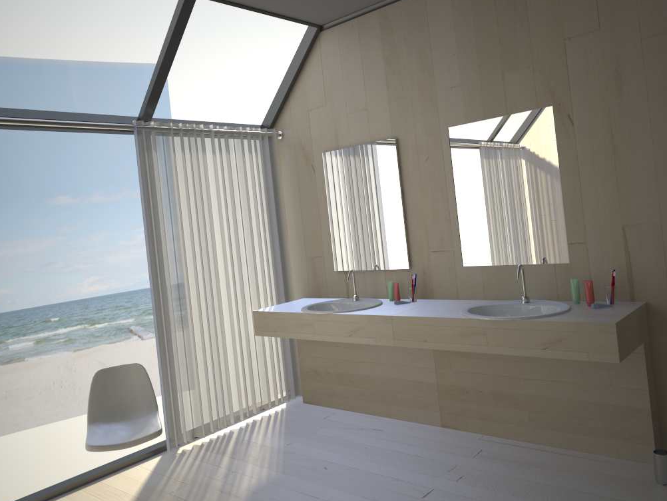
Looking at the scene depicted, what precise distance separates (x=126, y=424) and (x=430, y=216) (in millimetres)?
2150

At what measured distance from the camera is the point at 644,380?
2924 millimetres

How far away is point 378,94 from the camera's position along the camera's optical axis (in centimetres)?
392

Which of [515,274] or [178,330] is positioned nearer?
[515,274]

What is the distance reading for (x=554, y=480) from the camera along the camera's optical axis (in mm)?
2901

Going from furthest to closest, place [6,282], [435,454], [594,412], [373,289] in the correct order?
[6,282], [373,289], [435,454], [594,412]

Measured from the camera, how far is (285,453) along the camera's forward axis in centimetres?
359

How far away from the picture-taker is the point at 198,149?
13.2ft

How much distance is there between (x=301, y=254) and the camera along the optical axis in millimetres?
4559

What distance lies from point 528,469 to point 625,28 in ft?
7.43

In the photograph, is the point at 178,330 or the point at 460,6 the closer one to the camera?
the point at 460,6

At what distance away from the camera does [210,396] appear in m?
4.02

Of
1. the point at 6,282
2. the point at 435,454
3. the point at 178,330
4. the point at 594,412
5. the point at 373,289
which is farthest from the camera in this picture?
the point at 6,282

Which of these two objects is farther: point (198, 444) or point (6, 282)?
point (6, 282)

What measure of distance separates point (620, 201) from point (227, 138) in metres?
2.56

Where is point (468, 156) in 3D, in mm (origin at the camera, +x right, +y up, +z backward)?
(821, 571, -3546)

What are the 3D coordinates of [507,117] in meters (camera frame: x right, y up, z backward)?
(1.00, 0.76, -3.36)

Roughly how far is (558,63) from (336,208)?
178 cm

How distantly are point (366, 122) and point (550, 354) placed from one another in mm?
1989

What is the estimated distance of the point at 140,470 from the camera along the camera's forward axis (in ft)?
11.7

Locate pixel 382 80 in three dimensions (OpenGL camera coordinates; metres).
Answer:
(0.33, 1.14, -3.89)

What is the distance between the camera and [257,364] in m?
4.29

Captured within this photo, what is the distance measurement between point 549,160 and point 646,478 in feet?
5.35
